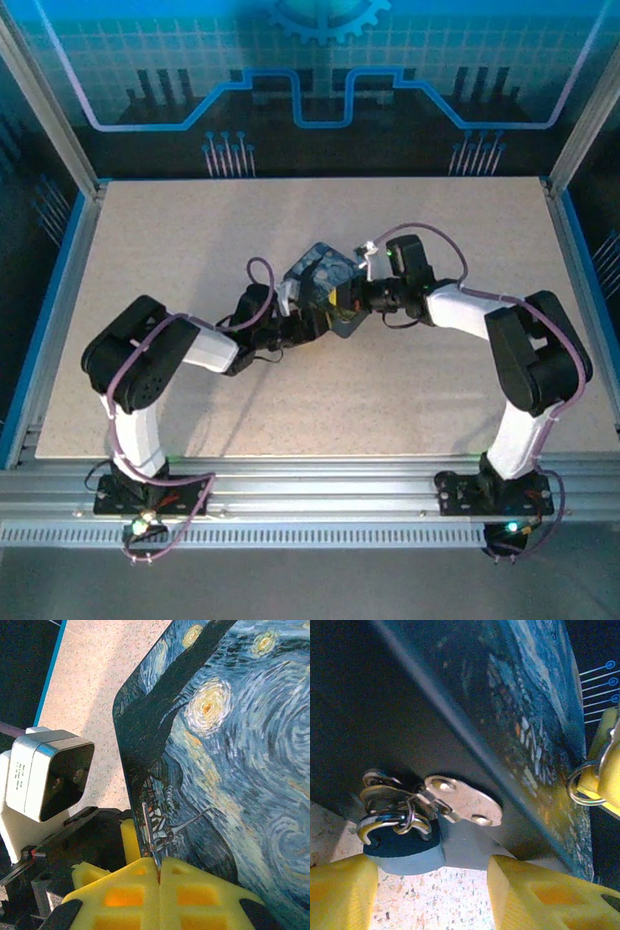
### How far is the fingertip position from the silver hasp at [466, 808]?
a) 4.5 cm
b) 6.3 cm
a) 4.5 cm

